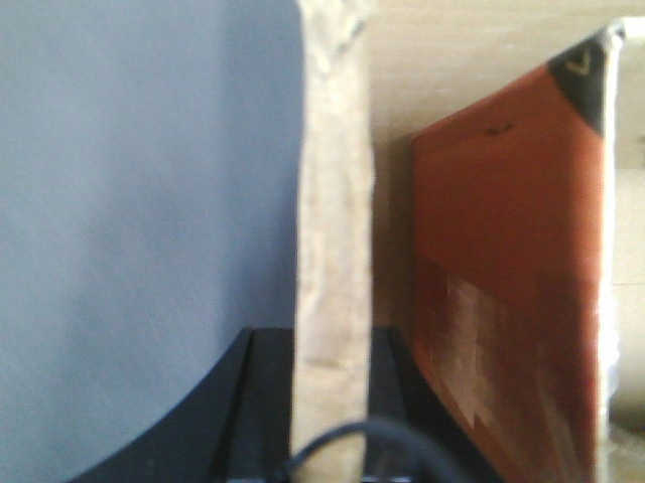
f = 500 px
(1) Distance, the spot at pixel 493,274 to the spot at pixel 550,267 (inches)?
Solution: Approx. 1.0 in
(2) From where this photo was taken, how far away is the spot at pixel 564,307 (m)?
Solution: Approx. 0.090 m
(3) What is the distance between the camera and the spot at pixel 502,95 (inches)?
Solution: Approx. 4.5 in
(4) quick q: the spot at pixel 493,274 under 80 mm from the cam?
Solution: No
